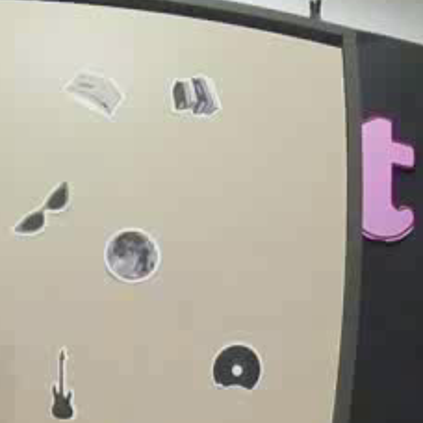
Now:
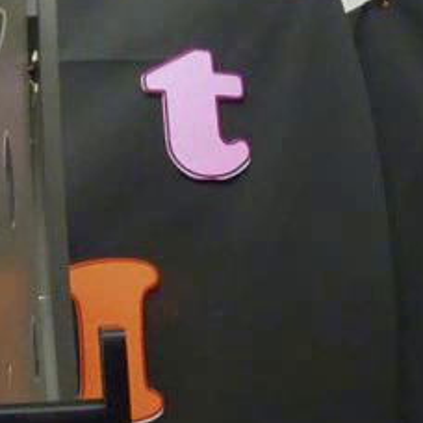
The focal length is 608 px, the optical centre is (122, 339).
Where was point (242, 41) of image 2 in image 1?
[415, 113]
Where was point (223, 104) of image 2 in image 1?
[397, 172]
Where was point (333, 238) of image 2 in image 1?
out of view
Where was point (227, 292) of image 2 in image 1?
[384, 345]
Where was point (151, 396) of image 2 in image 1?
out of view
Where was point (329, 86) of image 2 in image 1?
out of view
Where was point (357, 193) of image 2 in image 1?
out of view
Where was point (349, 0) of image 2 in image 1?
out of view
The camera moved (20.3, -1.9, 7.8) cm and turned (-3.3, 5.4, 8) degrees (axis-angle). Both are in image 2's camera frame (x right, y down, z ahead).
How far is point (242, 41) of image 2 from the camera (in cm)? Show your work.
Same point in image 1: (415, 113)
Lens distortion: too large to triangulate
Estimated depth ≈ 103.5 cm
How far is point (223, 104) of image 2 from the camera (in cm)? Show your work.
Same point in image 1: (397, 172)
Lens distortion: too large to triangulate
Estimated depth ≈ 103.0 cm
